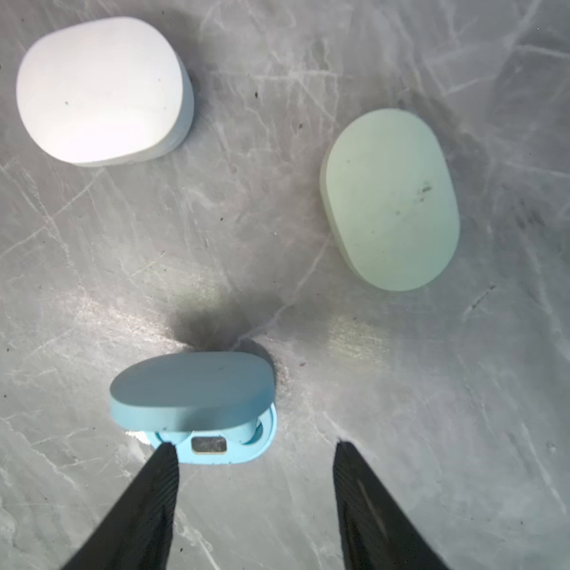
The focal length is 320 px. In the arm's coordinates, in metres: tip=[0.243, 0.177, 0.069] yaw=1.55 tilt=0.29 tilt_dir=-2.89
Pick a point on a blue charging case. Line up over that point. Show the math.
Blue charging case: at (197, 398)
Where the gripper would land: (255, 429)
Error right in the image: about -0.019 m
Error up in the image: about 0.011 m
Image right, in the arm's axes = (cos(yaw), sin(yaw)) = (cos(1.55), sin(1.55)) = (0.021, 1.000)
Image up, in the arm's axes = (-sin(yaw), cos(yaw)) = (-1.000, 0.021)
Move = error right * image right + error up * image up = -0.019 * (0.021, 1.000) + 0.011 * (-1.000, 0.021) = (-0.011, -0.019) m
New position = tip + move = (0.243, 0.177) + (-0.011, -0.019) = (0.232, 0.158) m
Distance to move = sqrt((-0.011)^2 + (-0.019)^2) = 0.022 m
Lined up before moving (within 0.02 m)? 0.022 >= 0.02, so no
